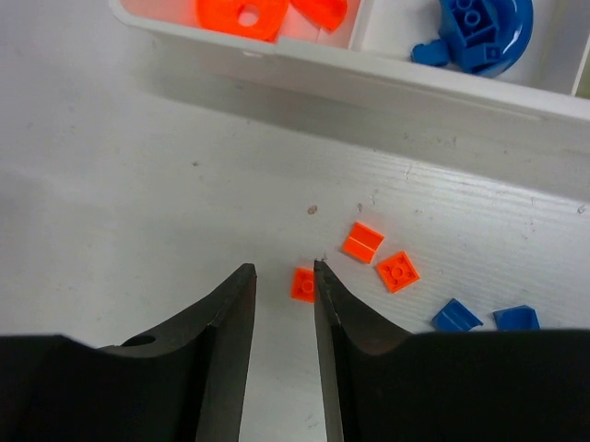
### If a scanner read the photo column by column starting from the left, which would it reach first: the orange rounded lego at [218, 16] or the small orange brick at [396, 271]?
the orange rounded lego

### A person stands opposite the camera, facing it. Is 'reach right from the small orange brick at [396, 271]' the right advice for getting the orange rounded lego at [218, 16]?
yes

